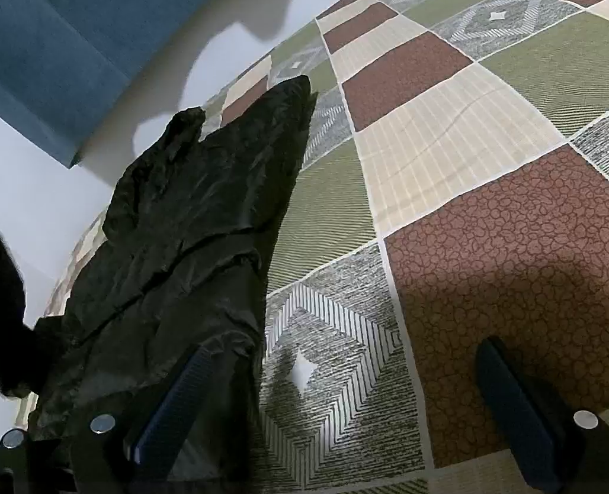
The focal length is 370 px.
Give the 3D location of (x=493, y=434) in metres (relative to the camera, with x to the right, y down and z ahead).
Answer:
(0.056, 0.057, 0.089)

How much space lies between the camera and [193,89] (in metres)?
0.77

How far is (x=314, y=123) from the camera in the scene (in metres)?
0.31

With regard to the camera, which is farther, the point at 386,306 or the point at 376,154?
the point at 376,154

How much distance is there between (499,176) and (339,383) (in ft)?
0.38

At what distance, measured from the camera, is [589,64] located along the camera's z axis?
13.7cm

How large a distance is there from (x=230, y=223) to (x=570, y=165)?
20.6cm

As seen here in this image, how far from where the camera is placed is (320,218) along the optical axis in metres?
0.22

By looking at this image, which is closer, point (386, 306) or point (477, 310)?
point (477, 310)

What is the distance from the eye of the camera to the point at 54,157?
2.330 ft

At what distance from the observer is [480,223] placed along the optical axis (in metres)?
0.14

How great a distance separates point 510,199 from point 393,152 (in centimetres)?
8.8

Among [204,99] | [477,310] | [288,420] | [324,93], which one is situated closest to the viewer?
[477,310]

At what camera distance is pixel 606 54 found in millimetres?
130

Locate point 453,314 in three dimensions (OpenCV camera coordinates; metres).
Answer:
(0.055, 0.025, 0.126)

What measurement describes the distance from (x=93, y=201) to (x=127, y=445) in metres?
1.09

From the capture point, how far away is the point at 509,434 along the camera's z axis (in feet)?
0.25

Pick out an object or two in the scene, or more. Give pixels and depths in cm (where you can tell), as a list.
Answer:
- checked bedspread (546, 238): 11.4 cm
- black garment (185, 231)
